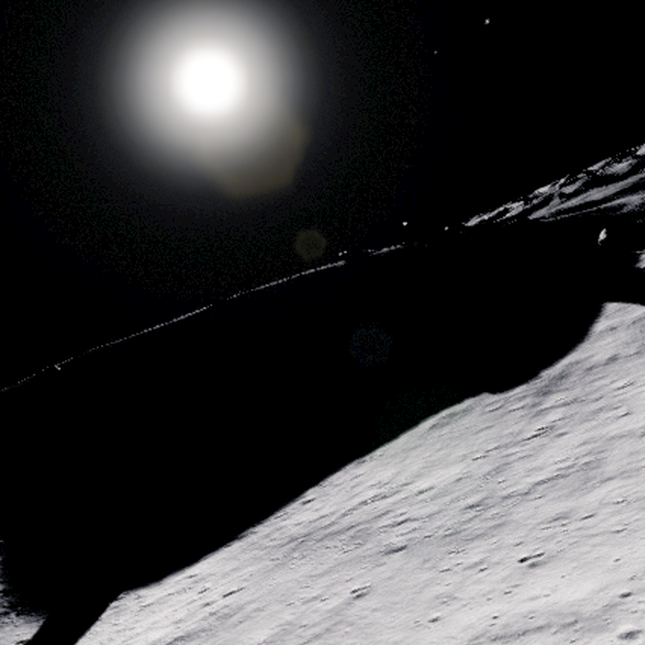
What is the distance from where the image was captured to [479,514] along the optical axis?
67.9 ft

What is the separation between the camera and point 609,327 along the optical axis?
41.0 metres

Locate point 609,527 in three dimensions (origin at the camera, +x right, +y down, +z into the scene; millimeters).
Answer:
(9155, 6484, 15672)

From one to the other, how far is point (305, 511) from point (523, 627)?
21.4m

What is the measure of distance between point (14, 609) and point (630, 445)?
137ft

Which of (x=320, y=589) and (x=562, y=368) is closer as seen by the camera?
(x=320, y=589)

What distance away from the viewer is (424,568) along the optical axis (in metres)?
18.4

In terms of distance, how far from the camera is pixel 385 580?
61.7 feet

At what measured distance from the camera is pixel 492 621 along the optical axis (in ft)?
45.6

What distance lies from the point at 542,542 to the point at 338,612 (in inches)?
299

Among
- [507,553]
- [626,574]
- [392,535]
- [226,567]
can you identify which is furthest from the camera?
[226,567]

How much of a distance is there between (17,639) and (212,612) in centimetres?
1778

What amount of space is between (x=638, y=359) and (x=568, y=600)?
23.8m

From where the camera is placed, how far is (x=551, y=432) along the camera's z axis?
2626cm

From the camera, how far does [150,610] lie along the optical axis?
96.7ft

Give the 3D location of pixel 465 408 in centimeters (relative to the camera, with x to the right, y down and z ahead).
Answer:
(1114, 653, 3780)

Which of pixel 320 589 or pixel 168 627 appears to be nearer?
pixel 320 589

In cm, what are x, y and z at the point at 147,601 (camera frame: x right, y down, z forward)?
(-1059, 1691, 3121)

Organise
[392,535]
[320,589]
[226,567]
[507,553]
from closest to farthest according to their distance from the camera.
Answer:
[507,553] < [320,589] < [392,535] < [226,567]

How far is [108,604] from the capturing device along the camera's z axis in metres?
33.2

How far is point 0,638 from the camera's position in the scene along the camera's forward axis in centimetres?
3375

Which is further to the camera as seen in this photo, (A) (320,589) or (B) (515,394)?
(B) (515,394)

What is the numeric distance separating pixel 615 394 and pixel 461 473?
10.4 meters
